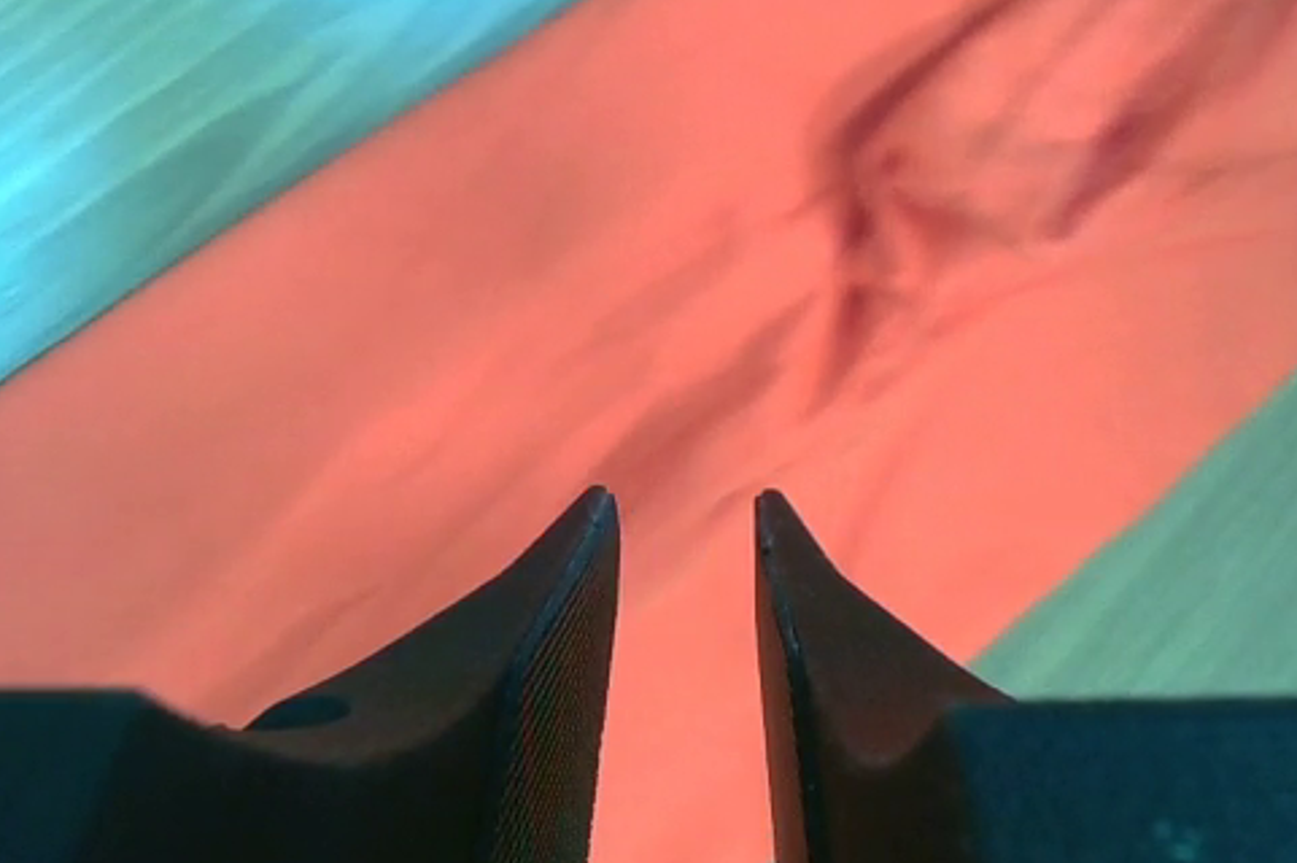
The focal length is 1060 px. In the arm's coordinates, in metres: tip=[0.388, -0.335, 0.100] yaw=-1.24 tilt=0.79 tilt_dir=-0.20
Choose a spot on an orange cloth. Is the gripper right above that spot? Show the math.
Orange cloth: at (937, 195)
Going straight down, the gripper lands at: (522, 399)
Error right in the image ≈ 0.089 m
Error up in the image ≈ 0.039 m
Image right, in the arm's axes = (cos(yaw), sin(yaw)) = (cos(-1.24), sin(-1.24)) = (0.325, -0.946)
Image up, in the arm's axes = (-sin(yaw), cos(yaw)) = (0.946, 0.325)
Move = error right × image right + error up × image up = 0.089 × (0.325, -0.946) + 0.039 × (0.946, 0.325) = (0.066, -0.072) m
Goal = tip + move = (0.388, -0.335) + (0.066, -0.072) = (0.454, -0.407) m
Distance to move = √(0.066² + (-0.072)²) = 0.098 m
Lined up (within 0.02 m)? 0.098 ≥ 0.02, so no
